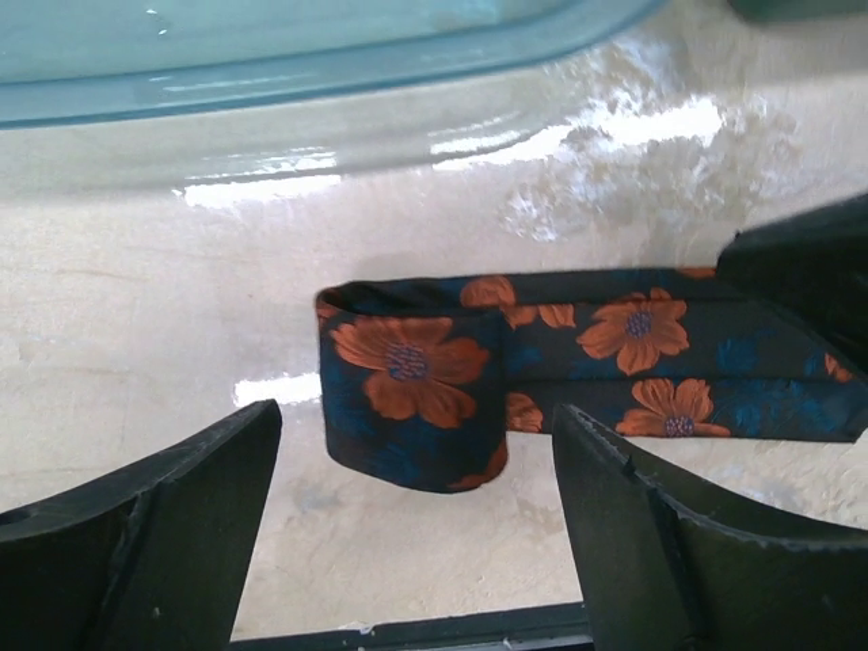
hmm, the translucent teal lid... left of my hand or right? left
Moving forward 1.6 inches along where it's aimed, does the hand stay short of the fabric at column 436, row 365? no
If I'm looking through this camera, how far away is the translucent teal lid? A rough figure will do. 8 inches
